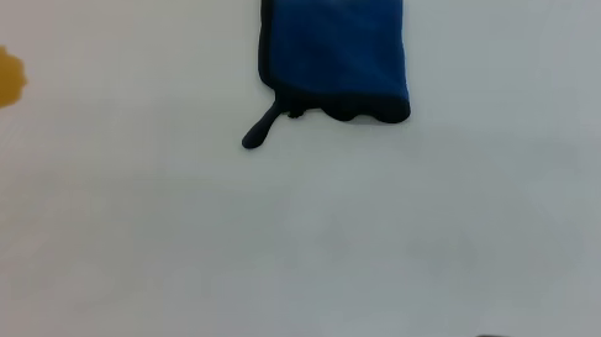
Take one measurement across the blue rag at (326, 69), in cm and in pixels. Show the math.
Actual span: about 11.0 cm
Endpoints: (260, 67), (404, 73)
Span in pixels = sqrt((404 - 260)^2 + (73 - 67)^2) = 144 px
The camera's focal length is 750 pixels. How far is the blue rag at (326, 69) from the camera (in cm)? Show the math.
Depth = focal length * actual span / span in pixels = 750 * 11.0 / 144 = 57.3 cm
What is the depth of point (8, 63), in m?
0.568
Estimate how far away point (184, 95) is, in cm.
56.1
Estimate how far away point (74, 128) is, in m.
0.545
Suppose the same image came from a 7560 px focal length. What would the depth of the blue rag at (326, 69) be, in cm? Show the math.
Depth = focal length * actual span / span in pixels = 7560 * 11.0 / 144 = 577.5 cm
